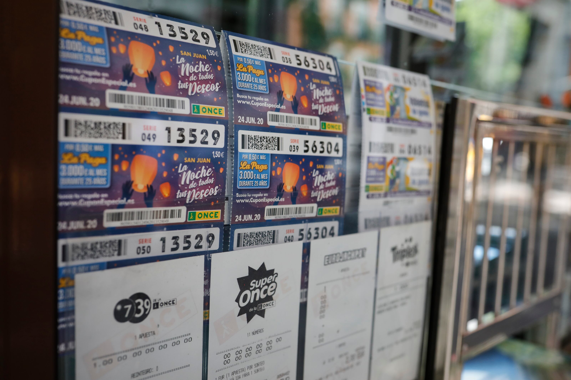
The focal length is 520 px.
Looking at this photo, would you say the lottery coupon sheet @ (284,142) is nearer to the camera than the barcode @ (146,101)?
no
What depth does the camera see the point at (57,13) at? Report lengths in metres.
0.288 m
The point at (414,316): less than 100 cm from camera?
yes
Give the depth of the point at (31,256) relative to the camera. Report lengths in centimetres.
28.7 cm
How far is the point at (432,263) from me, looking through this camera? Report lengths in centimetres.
52.4 cm
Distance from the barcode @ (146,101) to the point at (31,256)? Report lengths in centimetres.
11.1 cm
